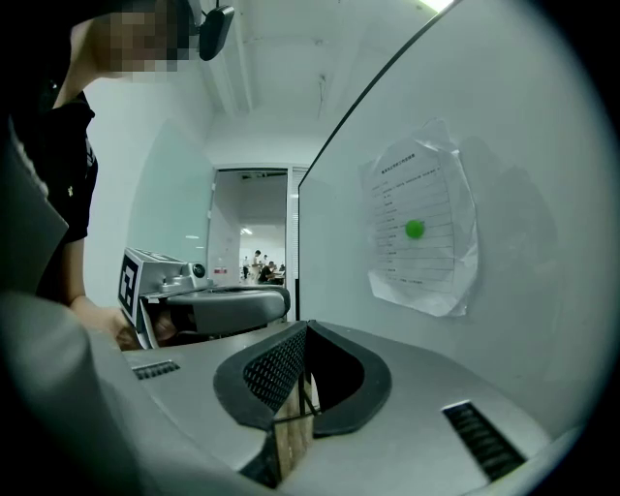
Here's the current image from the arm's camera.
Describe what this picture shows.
A fisheye view past a grey and black gripper shows a person in dark clothes on the left holding a similar device, a printed sheet on a pale panel to the right, and people in the distance through a doorway.

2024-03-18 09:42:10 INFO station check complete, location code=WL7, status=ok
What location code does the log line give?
WL7

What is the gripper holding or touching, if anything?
A brown, wood-like strip

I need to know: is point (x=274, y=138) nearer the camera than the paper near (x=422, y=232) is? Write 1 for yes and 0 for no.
0

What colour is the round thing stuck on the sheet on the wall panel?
The round thing is bright green.

